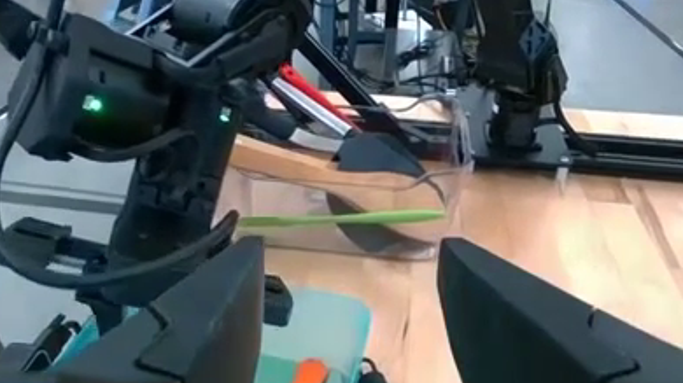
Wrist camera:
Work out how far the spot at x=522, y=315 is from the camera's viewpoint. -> approximately 0.076 metres
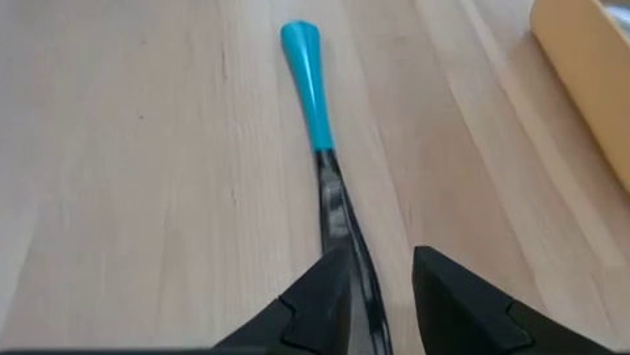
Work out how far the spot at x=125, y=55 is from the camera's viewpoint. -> approximately 0.229 metres
